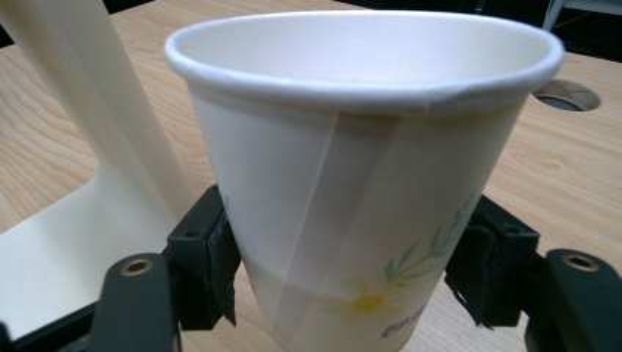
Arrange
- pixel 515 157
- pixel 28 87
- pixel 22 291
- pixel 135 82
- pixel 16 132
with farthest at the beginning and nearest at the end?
pixel 28 87 > pixel 16 132 > pixel 515 157 > pixel 22 291 > pixel 135 82

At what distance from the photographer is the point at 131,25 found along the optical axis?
0.418 m

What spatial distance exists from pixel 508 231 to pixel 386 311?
0.107 feet

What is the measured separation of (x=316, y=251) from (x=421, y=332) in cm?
10.7

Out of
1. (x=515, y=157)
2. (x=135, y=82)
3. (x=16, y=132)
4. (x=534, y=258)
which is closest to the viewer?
(x=534, y=258)

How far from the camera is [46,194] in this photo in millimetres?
207

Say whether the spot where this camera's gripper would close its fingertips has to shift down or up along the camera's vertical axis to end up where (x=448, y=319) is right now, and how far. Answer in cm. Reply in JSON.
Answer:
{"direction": "down", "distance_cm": 5.4}

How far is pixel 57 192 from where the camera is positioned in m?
0.207

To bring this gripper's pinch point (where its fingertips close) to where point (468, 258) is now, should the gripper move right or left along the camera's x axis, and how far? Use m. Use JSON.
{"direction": "right", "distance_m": 0.031}

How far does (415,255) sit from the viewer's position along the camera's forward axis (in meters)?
0.058

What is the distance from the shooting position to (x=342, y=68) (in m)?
0.091

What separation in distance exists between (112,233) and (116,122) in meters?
0.091

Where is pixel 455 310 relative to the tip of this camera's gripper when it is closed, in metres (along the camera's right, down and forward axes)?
(0.056, 0.052, 0.030)

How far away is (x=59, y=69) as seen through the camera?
4.10 inches

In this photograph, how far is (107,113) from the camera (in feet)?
0.322

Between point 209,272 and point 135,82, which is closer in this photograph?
point 209,272

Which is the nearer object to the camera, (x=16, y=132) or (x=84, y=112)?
(x=84, y=112)

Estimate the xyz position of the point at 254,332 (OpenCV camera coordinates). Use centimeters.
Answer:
(-2.4, 6.8, 13.9)

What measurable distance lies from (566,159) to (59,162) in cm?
35.1

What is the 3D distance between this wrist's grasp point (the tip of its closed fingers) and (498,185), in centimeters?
13.3

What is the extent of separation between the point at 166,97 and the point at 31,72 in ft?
0.583

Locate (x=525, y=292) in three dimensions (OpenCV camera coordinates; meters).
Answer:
(0.047, 0.025, 0.069)

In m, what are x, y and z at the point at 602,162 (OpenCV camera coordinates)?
(0.188, -0.010, 0.204)

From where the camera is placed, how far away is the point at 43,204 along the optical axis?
20.1 centimetres

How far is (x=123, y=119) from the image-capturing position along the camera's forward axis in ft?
0.329

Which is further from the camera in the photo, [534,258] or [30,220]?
[30,220]
